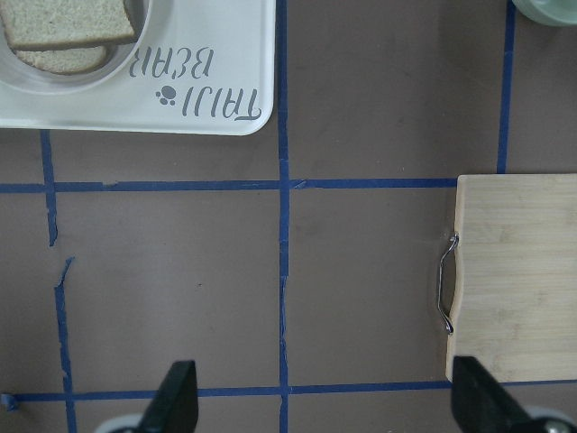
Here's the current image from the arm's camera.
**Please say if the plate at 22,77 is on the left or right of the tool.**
left

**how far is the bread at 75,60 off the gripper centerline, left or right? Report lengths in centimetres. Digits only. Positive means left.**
21.7

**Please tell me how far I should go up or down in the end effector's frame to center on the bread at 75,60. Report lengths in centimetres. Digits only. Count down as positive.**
-18.3

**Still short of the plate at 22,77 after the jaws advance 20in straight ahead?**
no

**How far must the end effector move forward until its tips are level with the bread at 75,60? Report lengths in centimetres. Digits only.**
25.2

